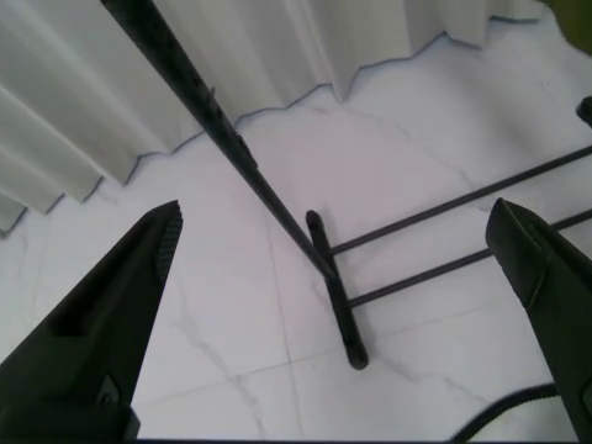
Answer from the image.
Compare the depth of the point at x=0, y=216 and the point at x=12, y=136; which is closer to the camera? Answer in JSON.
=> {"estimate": "point at x=12, y=136"}
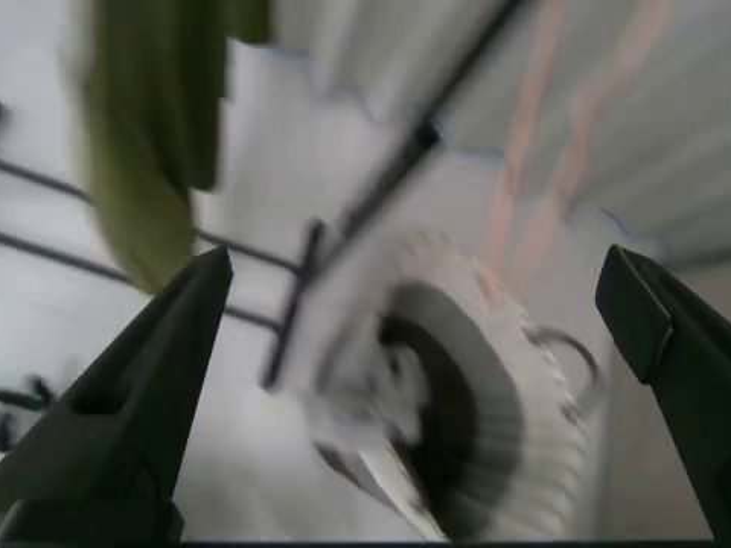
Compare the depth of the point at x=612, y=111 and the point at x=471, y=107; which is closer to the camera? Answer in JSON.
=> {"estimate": "point at x=612, y=111"}
